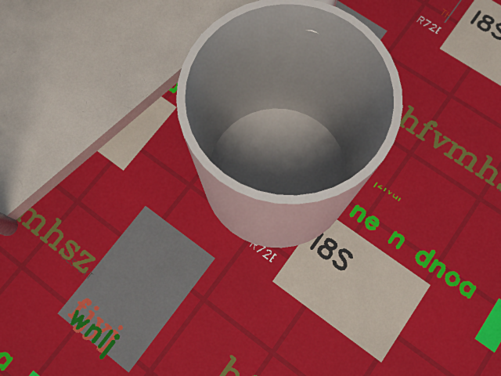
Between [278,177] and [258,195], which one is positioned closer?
[258,195]

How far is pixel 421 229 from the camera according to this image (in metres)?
0.26

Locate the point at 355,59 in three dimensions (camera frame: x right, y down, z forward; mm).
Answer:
(41, -51, 195)

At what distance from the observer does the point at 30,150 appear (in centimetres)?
25.9

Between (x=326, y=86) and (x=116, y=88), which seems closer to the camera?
(x=326, y=86)

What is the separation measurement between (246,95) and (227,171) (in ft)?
0.14

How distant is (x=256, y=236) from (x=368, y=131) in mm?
69

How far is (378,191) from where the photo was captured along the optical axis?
0.26 metres

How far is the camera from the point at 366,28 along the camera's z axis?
179mm

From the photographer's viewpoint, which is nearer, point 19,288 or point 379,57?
point 379,57

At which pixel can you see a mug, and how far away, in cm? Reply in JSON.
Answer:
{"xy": [286, 116], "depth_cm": 26.9}

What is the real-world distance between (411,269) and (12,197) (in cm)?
20.6

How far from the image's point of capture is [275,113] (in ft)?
0.88

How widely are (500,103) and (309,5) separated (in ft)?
0.49

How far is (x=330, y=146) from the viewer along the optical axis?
0.867ft

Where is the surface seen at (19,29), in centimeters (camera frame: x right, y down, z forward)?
(-13.0, -8.9, 27.8)

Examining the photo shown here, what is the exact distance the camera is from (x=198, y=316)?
24.5 centimetres

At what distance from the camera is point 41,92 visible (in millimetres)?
267
